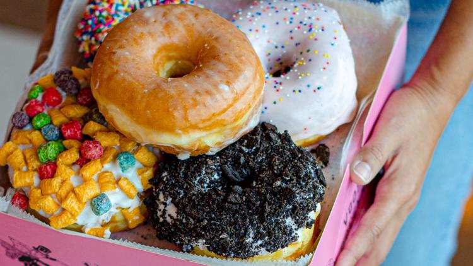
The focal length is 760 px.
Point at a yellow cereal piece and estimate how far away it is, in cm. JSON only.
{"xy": [74, 111], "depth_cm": 39.0}
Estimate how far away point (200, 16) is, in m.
0.369
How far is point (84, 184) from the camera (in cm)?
36.1
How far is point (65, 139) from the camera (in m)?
0.382
